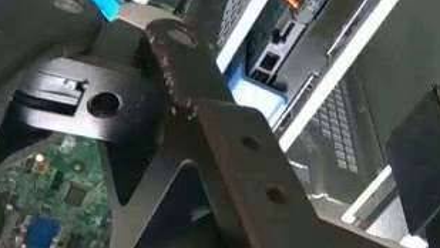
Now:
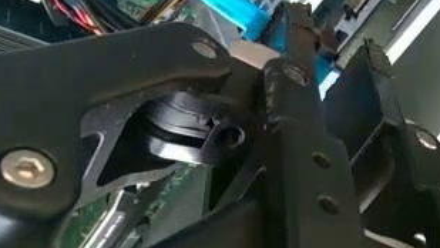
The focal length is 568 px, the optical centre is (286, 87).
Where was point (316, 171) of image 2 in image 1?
on the gripper
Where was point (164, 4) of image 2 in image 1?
hidden
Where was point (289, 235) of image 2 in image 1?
on the gripper
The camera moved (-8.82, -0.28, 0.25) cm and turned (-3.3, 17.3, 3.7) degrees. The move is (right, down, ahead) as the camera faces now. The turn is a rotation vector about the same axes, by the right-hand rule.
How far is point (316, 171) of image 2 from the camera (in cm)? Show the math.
Same point in image 1: it moves with the camera, so can't triangulate
Estimated depth ≈ 8.7 cm
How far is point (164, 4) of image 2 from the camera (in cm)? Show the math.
Same point in image 1: hidden, so can't triangulate
Estimated depth ≈ 26.7 cm
